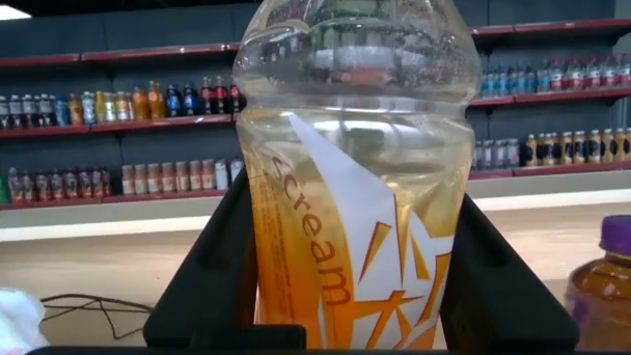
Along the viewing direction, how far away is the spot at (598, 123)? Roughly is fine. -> The camera's distance to the spot at (598, 123) comes out to 187 cm.
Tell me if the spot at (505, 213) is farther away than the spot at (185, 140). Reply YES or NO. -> NO.
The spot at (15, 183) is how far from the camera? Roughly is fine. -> From the lens, the spot at (15, 183) is about 162 cm away.
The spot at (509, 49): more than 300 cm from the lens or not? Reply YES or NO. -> NO.
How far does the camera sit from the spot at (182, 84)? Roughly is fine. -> The spot at (182, 84) is at a depth of 185 cm.
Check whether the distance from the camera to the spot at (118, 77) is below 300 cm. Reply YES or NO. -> YES.
